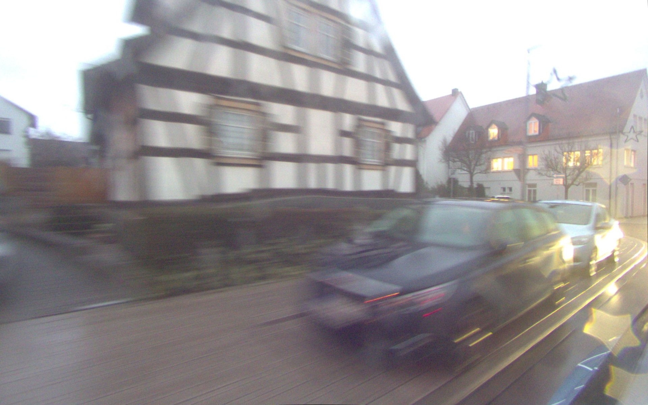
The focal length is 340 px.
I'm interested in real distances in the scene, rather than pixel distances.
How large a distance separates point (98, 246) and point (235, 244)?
264 centimetres

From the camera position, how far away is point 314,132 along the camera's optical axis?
27.9 ft

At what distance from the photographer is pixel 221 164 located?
23.6 feet

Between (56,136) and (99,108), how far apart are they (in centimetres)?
3399

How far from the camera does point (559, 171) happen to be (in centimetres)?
2691

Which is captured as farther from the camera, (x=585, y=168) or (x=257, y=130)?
(x=585, y=168)

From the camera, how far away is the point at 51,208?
28.9 feet

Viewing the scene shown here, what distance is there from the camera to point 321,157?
865cm

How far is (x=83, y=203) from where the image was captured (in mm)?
9229

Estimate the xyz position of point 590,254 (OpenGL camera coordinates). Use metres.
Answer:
(5.18, -1.04, -6.41)

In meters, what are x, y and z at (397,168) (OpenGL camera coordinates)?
(2.40, 0.89, -10.38)

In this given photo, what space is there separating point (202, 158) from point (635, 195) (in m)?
34.9

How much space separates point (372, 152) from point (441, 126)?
31401mm

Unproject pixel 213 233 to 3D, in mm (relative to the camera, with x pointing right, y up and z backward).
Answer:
(-1538, -485, -4847)

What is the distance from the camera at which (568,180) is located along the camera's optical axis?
28.6m

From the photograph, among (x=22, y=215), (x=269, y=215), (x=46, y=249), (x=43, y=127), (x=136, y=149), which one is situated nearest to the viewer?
(x=269, y=215)

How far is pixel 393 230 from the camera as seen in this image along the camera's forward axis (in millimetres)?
4369

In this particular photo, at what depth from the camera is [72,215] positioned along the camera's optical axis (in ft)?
29.0

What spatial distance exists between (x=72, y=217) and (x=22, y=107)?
106ft

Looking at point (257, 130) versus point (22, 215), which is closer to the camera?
point (257, 130)

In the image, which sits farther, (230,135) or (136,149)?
(230,135)

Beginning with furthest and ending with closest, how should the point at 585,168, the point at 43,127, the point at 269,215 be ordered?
the point at 43,127
the point at 585,168
the point at 269,215

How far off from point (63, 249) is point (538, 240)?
775 cm
